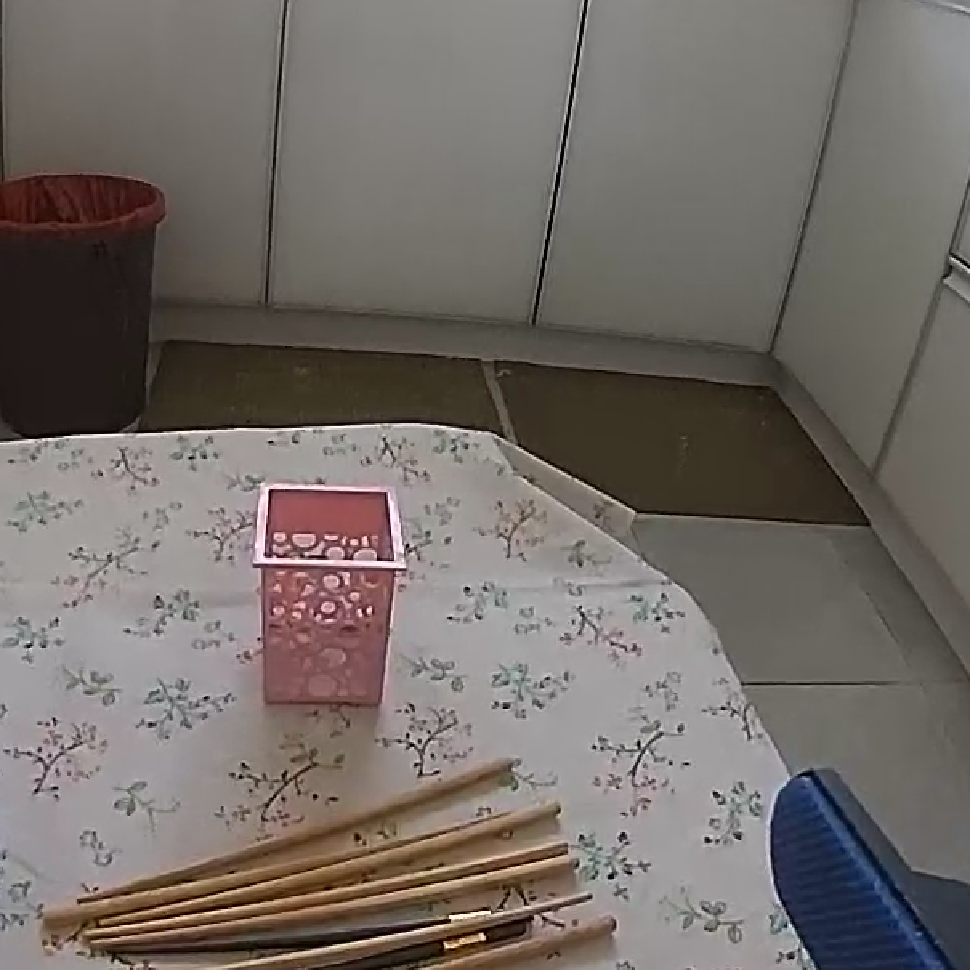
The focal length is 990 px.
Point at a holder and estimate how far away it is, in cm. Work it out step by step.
Pixel: (326, 618)
Edge pixels: (328, 485), (328, 706)
Span in the image = 706 - 485 = 221 px
Actual span: about 12.5 cm
Distance = focal length * actual span / span in the image = 990 * 12.5 / 221 = 56.0 cm
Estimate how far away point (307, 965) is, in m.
0.410
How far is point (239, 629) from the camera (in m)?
0.601
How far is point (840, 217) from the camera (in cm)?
128.4
